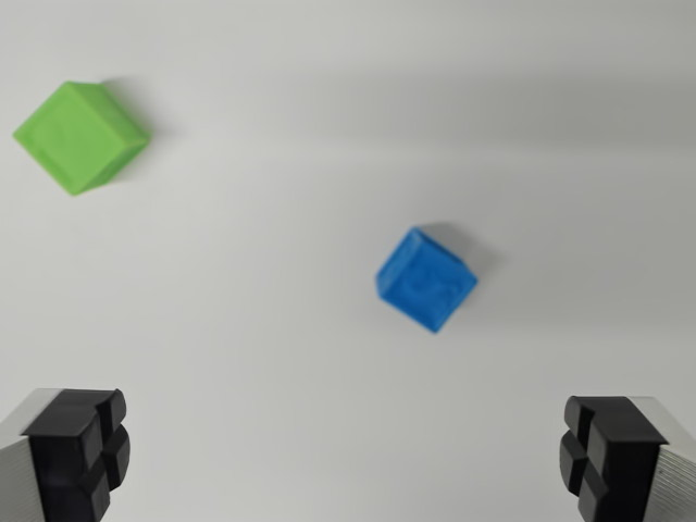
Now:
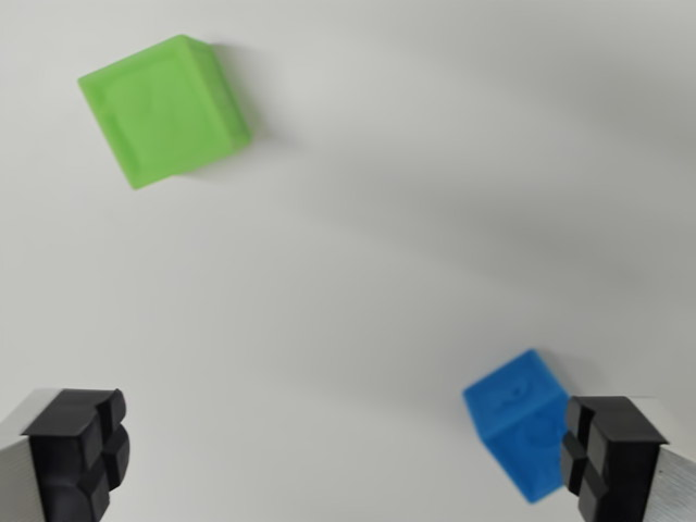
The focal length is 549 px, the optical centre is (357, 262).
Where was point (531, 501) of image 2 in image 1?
[434, 331]
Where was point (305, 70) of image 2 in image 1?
[169, 78]
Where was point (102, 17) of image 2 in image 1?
[22, 91]
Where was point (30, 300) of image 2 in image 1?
[44, 309]
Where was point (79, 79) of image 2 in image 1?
[13, 134]
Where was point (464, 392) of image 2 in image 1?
[376, 276]
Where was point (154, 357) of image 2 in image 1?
[144, 323]
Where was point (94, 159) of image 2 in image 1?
[50, 192]
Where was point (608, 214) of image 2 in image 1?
[426, 106]
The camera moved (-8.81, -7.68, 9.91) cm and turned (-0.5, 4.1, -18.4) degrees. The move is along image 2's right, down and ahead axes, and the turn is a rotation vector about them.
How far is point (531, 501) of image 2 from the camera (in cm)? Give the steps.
In image 1: (434, 331)
Lens distortion: small
Without the rotation = (434, 331) rotated by (0.5, -4.1, 18.4) degrees = (370, 340)
Shift in x = 370 − 531 = -161 px
Pixels from centre = 370 − 357 = 13 px
Depth = (focal length × move right − pixels from centre × move ahead) ÷ shift = (549 × (-8.81) − 13 × 9.91) ÷ (-161) = (-4836.69 − 128.83) ÷ (-161) = -4965.52 ÷ (-161) = 30.8 cm
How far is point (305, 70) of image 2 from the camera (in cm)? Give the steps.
In image 1: (169, 78)
Lens distortion: small
Without the rotation = (169, 78) rotated by (0.5, -4.1, 18.4) degrees = (195, 11)
Shift in x = 195 − 305 = -110 px
Pixels from centre = 195 − 357 = -162 px
Depth = (focal length × move right − pixels from centre × move ahead) ÷ shift = (549 × (-8.81) − (-162) × 9.91) ÷ (-110) = (-4836.69 − (-1605.42)) ÷ (-110) = -3231.27 ÷ (-110) = 29.4 cm
